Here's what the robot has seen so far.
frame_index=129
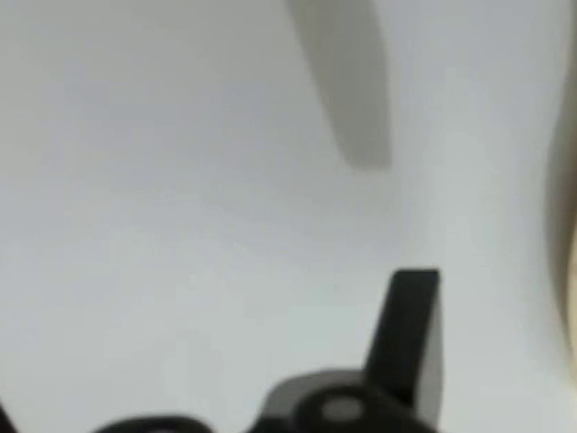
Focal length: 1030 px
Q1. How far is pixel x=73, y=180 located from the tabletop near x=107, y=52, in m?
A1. approx. 0.022 m

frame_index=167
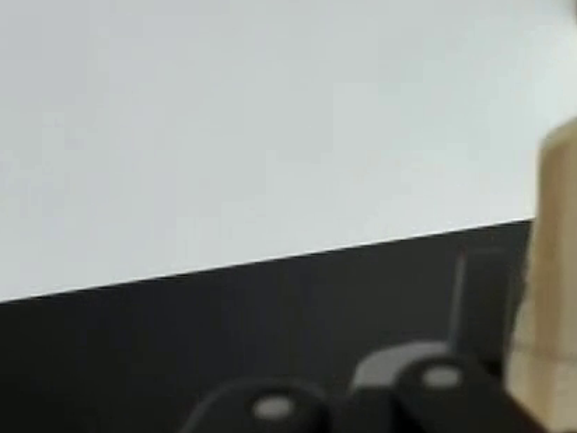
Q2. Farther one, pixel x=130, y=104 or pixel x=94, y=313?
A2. pixel x=94, y=313

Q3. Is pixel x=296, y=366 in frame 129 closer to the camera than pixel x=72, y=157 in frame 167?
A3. yep

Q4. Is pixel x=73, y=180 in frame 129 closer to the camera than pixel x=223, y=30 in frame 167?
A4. yep

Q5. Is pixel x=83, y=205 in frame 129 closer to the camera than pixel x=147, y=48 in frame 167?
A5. yep

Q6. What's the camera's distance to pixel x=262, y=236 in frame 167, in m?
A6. approx. 0.339 m

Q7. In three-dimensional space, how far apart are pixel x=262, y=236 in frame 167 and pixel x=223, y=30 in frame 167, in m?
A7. approx. 0.070 m

